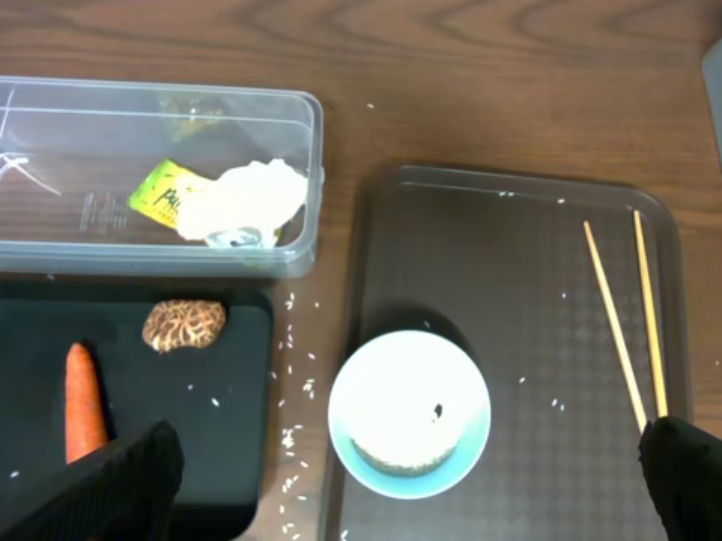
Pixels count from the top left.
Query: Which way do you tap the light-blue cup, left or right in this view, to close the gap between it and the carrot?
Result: left
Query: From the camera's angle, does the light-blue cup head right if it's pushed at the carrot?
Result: no
